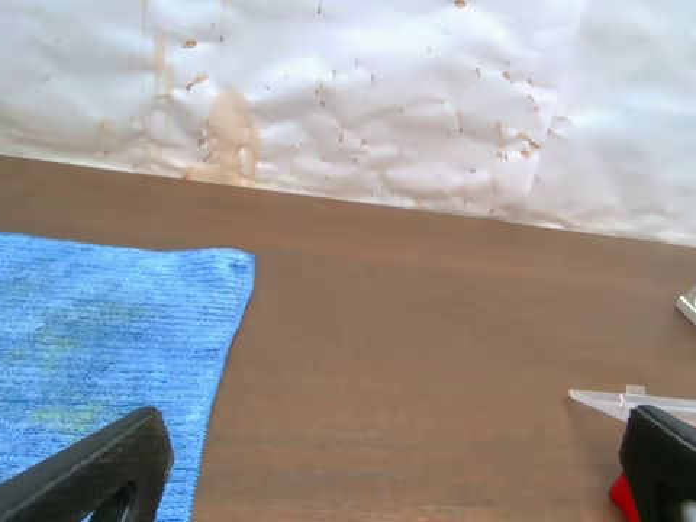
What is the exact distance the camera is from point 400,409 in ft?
1.06

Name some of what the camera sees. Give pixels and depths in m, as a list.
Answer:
- white papered wall (395, 100): 0.567 m

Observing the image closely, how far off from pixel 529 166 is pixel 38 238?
1.812 feet

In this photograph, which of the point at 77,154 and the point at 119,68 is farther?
the point at 77,154

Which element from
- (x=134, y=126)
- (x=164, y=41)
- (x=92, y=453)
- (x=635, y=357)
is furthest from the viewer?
(x=134, y=126)

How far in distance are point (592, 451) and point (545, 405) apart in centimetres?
4.4

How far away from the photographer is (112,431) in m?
0.09

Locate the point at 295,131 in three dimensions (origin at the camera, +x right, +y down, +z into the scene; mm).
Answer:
(-64, -159, 584)

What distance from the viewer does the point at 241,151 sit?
59.6cm

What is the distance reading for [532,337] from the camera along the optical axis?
1.368 ft

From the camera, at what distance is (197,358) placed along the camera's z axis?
339mm

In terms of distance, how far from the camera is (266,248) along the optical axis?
489 millimetres

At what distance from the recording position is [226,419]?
301 millimetres

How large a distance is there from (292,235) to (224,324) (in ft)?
0.55

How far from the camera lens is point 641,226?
647 mm

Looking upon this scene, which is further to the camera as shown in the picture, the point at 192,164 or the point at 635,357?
the point at 192,164

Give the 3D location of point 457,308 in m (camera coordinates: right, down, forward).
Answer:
(0.105, 0.045, 0.442)

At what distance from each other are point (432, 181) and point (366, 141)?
4.05 inches
